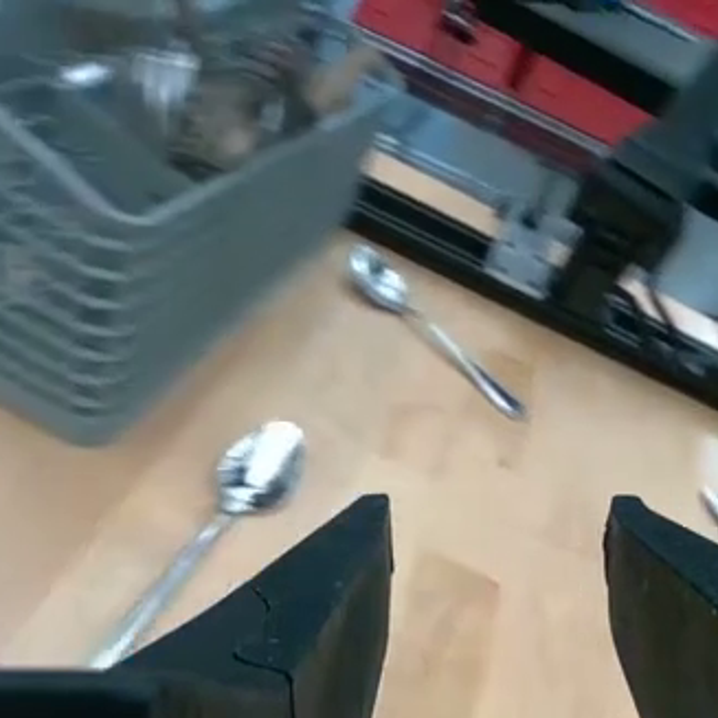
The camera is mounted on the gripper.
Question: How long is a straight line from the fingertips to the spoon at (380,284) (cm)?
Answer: 44.6 cm

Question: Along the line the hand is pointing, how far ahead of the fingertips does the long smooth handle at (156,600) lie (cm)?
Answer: 16.1 cm

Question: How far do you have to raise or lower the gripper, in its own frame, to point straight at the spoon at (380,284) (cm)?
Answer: Down 4.4 cm

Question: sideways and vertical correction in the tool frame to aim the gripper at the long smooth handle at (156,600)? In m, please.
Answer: Left 0.134 m, down 0.129 m

